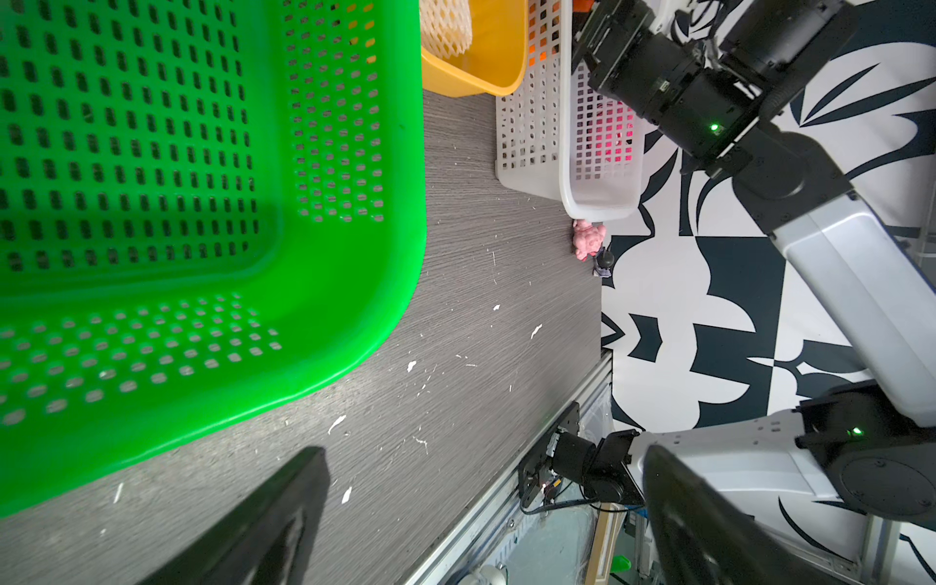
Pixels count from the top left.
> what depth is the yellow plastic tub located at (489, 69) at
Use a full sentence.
The yellow plastic tub has a depth from the camera of 294 mm.
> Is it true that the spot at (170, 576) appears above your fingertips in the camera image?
No.
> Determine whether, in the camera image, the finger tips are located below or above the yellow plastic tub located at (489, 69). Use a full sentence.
In the camera image, the finger tips are below the yellow plastic tub located at (489, 69).
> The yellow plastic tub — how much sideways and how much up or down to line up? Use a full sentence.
To line the gripper up with the yellow plastic tub, it should move 11 mm right and 114 mm up.
